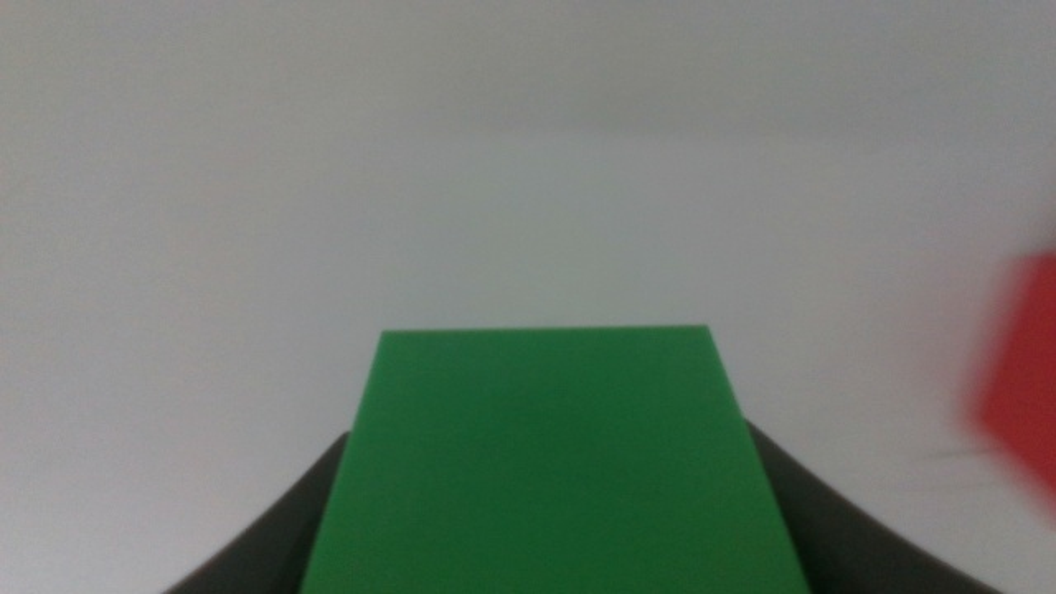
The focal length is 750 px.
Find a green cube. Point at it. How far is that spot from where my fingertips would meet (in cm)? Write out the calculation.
Where the fingertips would meet: pixel (552, 491), depth ≈ 11.9 cm
Green cube: pixel (561, 467), depth ≈ 9.4 cm
Forward = object depth - fingertip depth = 9.4 - 11.9 = -2.5 cm
Right of the fingertips ≈ 0.0 cm
Down from the fingertips ≈ -1.0 cm
Distance = sqrt(forward^2 + right^2 + down^2) = sqrt((-2.5)^2 + 0.0^2 + (-1.0)^2) = 2.7 cm
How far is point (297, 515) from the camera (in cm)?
9.1
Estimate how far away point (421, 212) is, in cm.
18.7
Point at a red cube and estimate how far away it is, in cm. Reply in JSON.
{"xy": [1018, 388], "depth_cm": 19.2}
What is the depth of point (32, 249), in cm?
18.7
